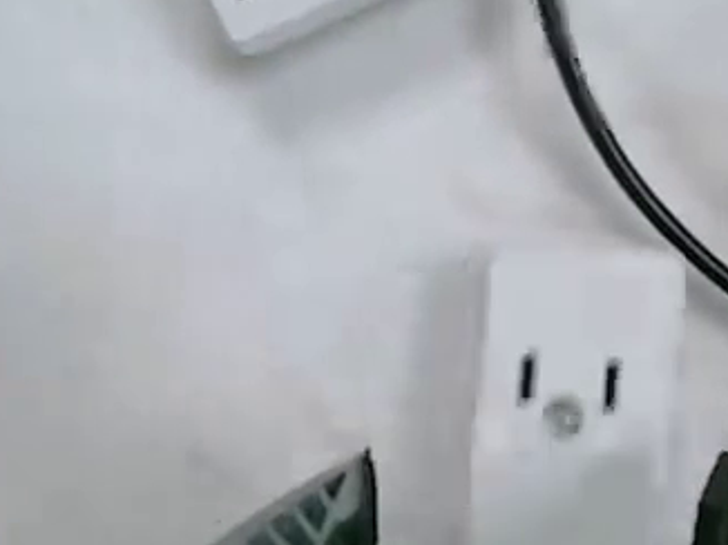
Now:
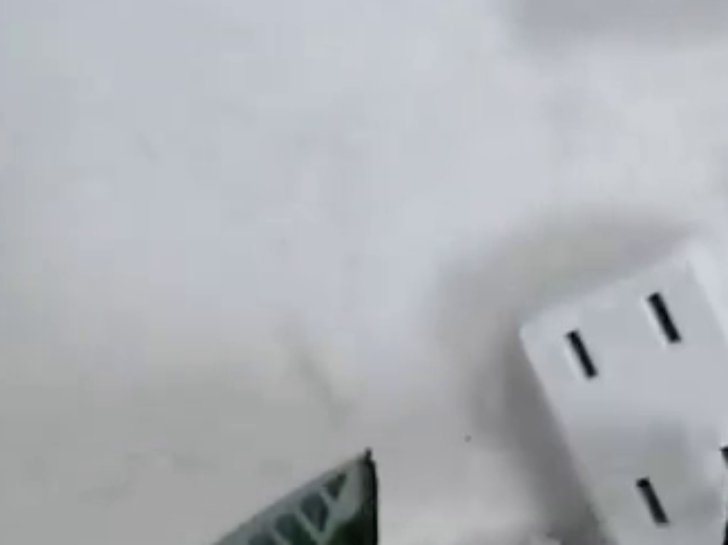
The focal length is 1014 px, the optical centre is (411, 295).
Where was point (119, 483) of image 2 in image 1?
out of view
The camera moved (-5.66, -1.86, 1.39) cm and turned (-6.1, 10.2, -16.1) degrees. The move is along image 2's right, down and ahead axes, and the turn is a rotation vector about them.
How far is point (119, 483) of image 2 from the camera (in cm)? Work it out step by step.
In image 1: out of view, so can't triangulate
Estimated depth ≈ 15.1 cm
